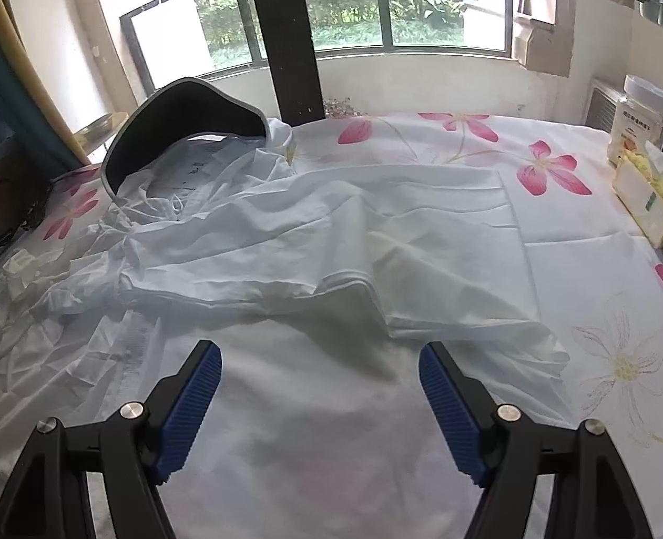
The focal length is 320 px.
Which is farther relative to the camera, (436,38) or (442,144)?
(436,38)

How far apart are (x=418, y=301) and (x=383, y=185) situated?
12.4 cm

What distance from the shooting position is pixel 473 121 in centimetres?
33.0

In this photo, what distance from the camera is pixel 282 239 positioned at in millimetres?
239

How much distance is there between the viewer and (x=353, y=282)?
7.04 inches

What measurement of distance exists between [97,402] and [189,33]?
1.952m

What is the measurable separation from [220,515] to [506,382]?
163 millimetres

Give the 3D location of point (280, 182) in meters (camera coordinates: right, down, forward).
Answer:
(-0.043, -0.074, 0.267)

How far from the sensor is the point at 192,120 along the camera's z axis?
36.7 cm

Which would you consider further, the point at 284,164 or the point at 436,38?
the point at 436,38

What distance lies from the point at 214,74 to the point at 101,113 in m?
0.708

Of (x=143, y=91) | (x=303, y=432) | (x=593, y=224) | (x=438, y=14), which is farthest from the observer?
(x=143, y=91)

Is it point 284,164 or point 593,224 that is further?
point 284,164

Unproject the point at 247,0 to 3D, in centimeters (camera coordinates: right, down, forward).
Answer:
(-42.5, -142.6, 123.6)

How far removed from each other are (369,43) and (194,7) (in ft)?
3.290

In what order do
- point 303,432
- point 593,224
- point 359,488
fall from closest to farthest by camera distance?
1. point 359,488
2. point 303,432
3. point 593,224

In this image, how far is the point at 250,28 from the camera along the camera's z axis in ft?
4.496

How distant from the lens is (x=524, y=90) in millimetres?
1430

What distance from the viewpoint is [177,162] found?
0.363 m

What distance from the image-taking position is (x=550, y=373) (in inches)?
5.30

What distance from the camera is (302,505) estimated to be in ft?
0.414

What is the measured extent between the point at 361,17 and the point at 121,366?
184.7cm

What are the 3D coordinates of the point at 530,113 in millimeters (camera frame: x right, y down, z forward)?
(1227, -940, 1538)
